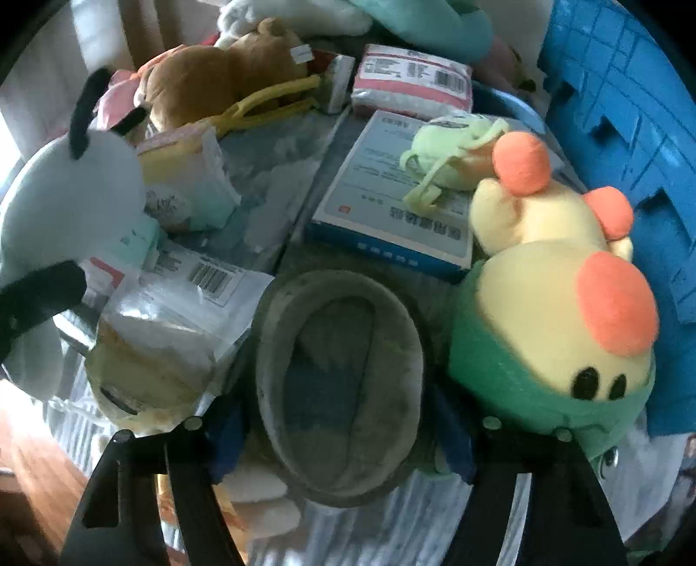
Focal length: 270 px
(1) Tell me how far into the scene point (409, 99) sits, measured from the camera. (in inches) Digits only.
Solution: 7.7
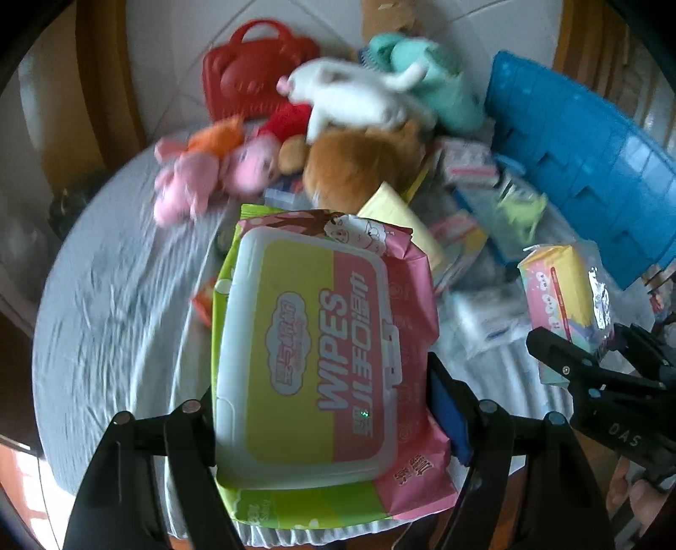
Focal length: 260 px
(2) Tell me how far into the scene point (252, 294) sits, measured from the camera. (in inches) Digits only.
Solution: 3.3
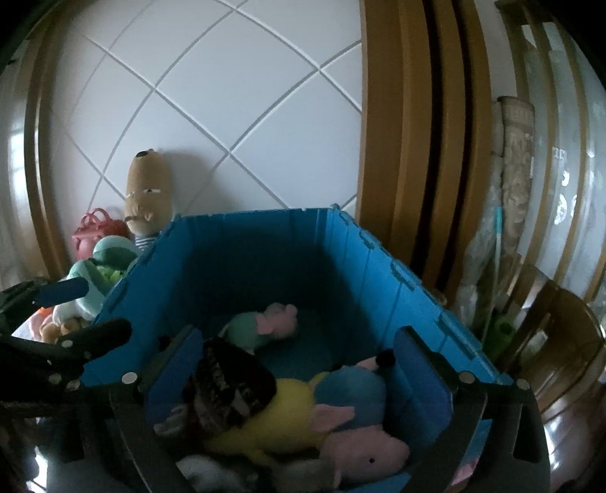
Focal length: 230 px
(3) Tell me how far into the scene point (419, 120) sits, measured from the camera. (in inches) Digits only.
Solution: 21.0
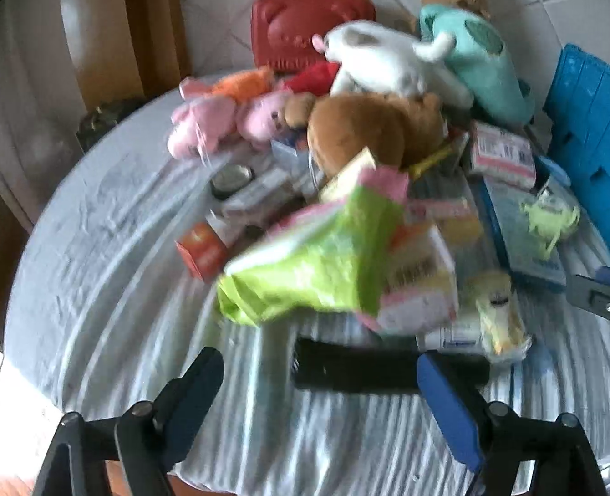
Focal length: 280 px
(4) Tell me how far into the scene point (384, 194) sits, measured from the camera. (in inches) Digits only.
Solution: 6.0
